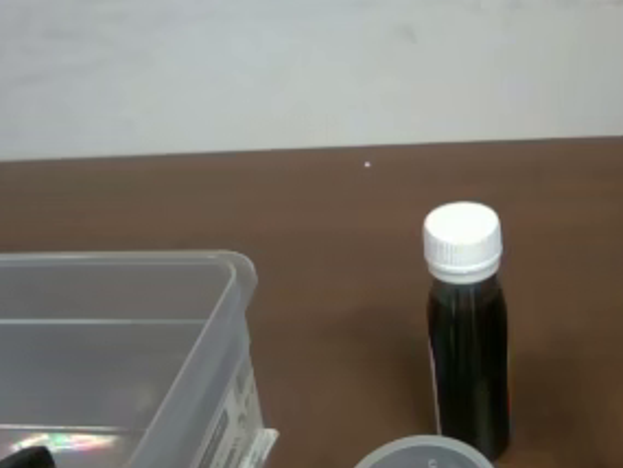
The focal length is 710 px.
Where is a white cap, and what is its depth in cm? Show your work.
Pixel: (462, 235)
Opposite edges: (463, 202), (463, 283)
Size in the image = 283 − 202 = 81 px
Actual size ≈ 3.2 cm
Distance from the camera = focal length × actual size ÷ size in the image = 710 × 3.2 ÷ 81 = 28.0 cm
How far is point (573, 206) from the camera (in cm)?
50.3
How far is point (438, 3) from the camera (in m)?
0.56
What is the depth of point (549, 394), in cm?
34.3
